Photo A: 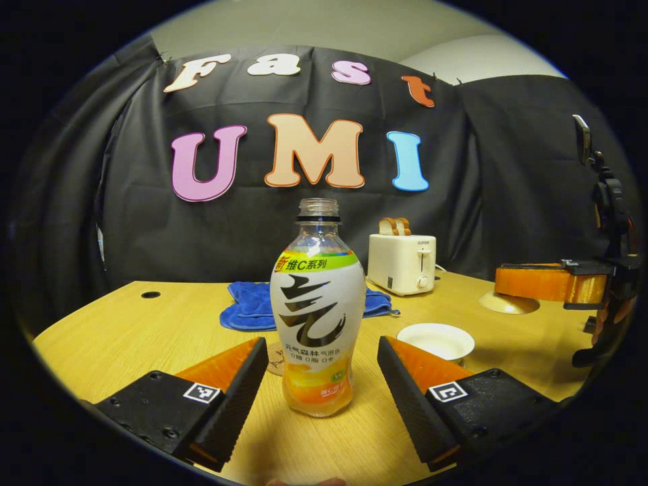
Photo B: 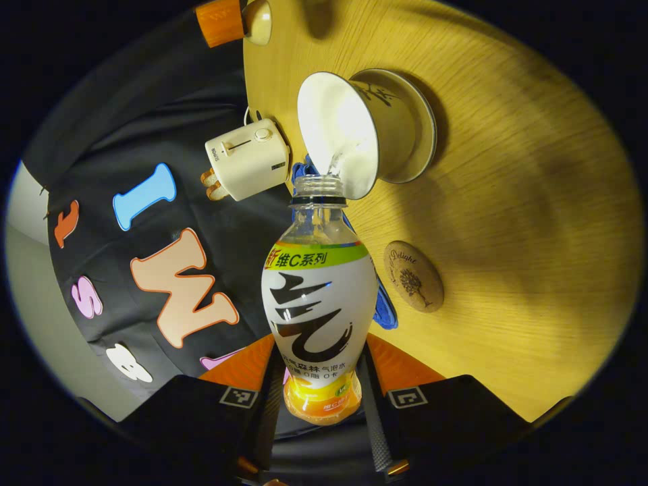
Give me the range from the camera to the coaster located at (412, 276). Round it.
Around 0.19 m.
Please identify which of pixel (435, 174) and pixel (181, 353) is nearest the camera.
Pixel (435, 174).
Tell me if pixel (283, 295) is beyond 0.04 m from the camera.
Yes.
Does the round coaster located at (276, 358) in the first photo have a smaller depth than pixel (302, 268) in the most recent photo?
No.
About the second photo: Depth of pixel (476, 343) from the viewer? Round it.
Around 0.15 m.
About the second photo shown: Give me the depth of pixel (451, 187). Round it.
Around 0.11 m.
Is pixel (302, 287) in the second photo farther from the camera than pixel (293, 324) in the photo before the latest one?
No.
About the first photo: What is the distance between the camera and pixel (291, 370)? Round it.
Around 0.13 m.
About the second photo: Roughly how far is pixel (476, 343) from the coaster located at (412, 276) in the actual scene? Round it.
Around 0.11 m.
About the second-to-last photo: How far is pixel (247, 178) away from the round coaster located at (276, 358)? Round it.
Around 0.62 m.
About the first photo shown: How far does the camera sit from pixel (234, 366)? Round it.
Around 0.09 m.
